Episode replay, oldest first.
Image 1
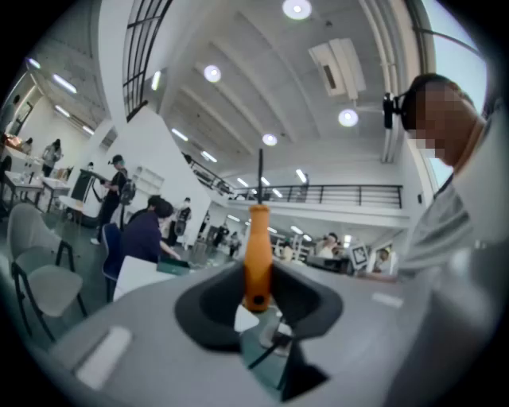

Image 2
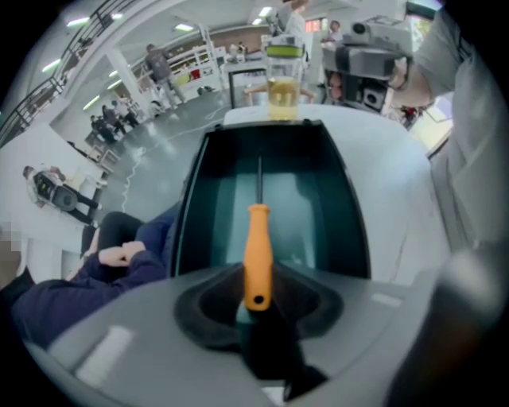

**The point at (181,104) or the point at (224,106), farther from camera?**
the point at (181,104)

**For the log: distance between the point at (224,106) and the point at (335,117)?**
2.09 m

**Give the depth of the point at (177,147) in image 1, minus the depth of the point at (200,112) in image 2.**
1.76 m

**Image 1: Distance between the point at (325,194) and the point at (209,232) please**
6.46 m

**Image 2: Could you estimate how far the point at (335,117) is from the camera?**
0.23 m

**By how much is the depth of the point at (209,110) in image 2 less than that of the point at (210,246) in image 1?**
4.32 m

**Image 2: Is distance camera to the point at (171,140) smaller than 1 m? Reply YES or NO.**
NO

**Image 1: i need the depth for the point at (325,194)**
3.71 m

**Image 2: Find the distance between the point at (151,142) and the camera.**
1.60 m

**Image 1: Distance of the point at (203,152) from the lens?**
7.93 m

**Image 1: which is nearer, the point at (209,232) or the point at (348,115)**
the point at (348,115)

